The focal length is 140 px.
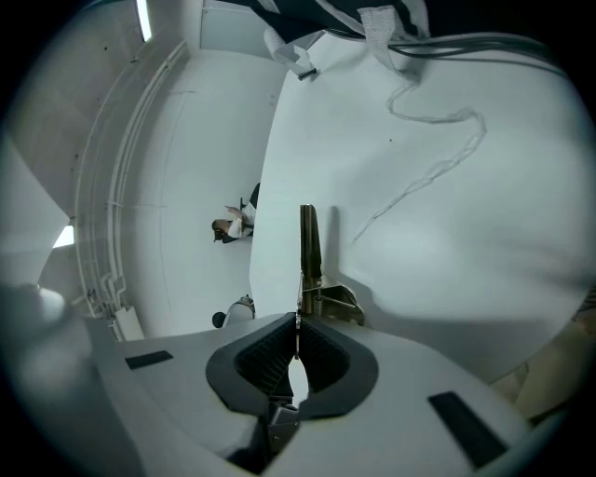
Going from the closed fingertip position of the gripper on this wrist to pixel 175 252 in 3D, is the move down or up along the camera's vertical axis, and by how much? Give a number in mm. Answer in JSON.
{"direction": "down", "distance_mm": 163}

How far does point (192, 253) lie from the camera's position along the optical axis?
6.549ft

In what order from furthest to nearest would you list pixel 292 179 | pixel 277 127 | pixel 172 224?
pixel 172 224 > pixel 277 127 > pixel 292 179

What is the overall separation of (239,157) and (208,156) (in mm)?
563

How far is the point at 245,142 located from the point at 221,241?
1.90m

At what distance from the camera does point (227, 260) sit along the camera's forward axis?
7.433 ft

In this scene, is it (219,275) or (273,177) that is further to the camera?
(219,275)

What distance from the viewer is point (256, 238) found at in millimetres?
520

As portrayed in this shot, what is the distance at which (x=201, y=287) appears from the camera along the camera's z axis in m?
2.08

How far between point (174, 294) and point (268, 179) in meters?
2.75

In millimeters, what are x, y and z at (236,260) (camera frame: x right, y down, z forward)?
(-1088, 363, 2332)

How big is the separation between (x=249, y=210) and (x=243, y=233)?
0.36 meters

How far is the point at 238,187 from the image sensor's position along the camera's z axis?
2.29 metres

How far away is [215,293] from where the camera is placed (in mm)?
2186

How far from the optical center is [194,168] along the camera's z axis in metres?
1.91

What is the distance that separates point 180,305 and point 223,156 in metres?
2.73

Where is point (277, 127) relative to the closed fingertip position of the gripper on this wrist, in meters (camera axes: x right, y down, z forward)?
(-0.048, -0.360, 0.216)

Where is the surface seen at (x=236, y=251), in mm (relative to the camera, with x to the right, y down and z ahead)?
(-1080, 198, 2323)

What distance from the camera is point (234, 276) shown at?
2.33 metres

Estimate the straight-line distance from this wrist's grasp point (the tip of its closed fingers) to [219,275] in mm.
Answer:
2567

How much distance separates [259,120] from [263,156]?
84.6cm

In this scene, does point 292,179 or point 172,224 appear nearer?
point 292,179

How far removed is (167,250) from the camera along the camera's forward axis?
5.911 feet

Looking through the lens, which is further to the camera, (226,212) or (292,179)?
(226,212)

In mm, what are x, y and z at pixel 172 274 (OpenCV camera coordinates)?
(-2087, 577, 1851)

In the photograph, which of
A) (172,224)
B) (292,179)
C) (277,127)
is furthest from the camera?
(172,224)
